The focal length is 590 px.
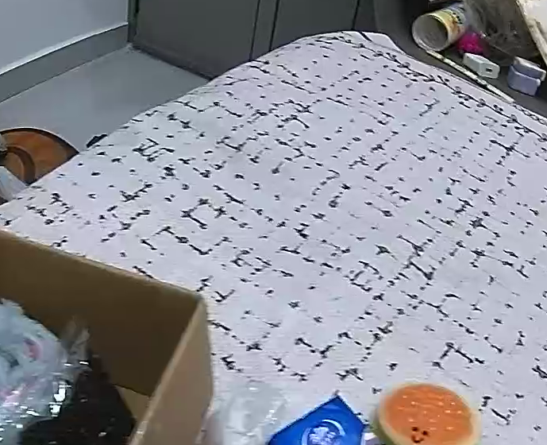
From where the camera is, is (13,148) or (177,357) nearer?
(177,357)

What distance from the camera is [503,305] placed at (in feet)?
1.349

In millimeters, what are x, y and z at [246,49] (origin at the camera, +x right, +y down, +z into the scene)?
(-69, -458, 1520)

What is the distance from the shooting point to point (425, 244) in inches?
17.66

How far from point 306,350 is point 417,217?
0.180 meters

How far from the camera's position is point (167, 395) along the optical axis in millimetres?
231

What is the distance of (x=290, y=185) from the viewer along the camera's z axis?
1.597 ft

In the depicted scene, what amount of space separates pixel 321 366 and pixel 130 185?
21.5 centimetres

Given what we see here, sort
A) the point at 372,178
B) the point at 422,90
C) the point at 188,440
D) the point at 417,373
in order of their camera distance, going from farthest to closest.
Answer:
the point at 422,90 → the point at 372,178 → the point at 417,373 → the point at 188,440

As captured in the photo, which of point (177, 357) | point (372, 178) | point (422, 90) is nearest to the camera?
point (177, 357)

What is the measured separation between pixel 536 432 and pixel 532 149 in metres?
0.368

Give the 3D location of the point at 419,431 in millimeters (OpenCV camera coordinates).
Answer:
(79, 109, 294)

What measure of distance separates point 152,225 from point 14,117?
112.1 cm

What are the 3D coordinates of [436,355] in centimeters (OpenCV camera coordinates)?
(10.7, 8.5, 37.1)

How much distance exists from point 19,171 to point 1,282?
97.8 cm

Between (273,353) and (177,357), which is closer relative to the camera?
(177,357)

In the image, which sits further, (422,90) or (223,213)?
(422,90)

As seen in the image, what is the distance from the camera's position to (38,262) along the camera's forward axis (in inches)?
11.19

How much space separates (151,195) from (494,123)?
39.7 centimetres

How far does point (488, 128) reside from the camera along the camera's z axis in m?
0.623

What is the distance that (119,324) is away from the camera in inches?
11.41

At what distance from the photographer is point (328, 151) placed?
53.9cm

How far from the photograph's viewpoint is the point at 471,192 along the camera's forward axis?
527 millimetres
